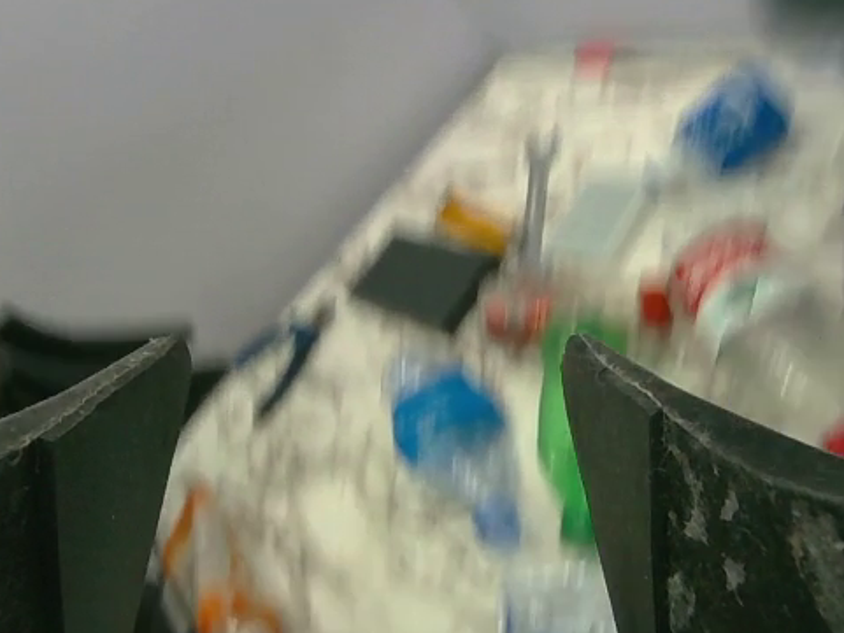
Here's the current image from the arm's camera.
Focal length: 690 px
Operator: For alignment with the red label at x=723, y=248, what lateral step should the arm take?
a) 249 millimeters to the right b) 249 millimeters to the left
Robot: a
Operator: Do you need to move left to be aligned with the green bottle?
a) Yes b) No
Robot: b
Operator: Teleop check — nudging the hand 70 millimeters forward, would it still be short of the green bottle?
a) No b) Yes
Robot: b
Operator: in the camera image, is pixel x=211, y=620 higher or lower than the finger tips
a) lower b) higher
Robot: a
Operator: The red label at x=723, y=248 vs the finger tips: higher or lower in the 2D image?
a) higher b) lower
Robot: a
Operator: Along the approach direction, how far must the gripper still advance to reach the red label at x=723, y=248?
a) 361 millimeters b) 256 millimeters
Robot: b
